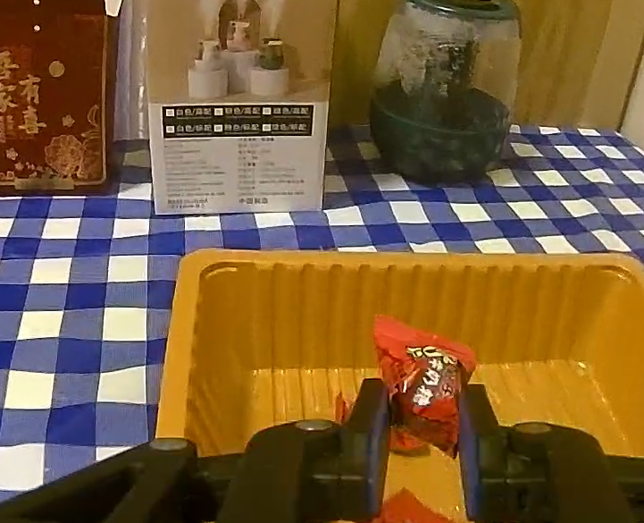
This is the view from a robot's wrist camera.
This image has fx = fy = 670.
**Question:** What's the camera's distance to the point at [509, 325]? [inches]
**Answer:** The distance from the camera to the point at [509, 325] is 15.2 in.

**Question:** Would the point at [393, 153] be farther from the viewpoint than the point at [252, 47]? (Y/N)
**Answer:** Y

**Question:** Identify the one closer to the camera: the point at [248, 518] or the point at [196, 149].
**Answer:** From the camera's viewpoint, the closer of the point at [248, 518] and the point at [196, 149] is the point at [248, 518].

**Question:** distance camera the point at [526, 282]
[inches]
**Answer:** In this image, the depth of the point at [526, 282] is roughly 14.8 in.

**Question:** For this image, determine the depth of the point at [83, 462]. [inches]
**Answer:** Seen from the camera, the point at [83, 462] lies at a depth of 12.3 in.

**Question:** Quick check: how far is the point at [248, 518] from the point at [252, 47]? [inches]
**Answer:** The direct distance between the point at [248, 518] and the point at [252, 47] works out to 16.1 in.

